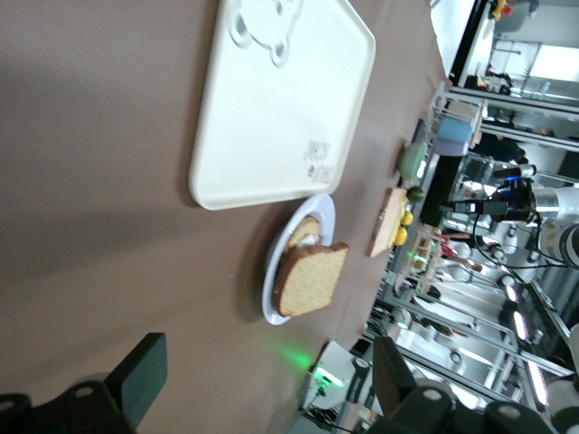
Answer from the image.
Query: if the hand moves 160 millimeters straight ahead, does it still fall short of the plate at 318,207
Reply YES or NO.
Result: YES
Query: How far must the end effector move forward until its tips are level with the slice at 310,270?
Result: 346 millimeters
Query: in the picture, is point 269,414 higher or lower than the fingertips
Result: lower
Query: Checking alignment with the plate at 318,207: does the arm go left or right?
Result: right
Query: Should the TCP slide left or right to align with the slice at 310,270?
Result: right
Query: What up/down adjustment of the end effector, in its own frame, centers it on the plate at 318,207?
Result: up 49 millimeters
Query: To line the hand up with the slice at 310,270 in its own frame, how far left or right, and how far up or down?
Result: right 37 millimeters, down 41 millimeters
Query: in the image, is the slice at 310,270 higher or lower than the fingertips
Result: higher
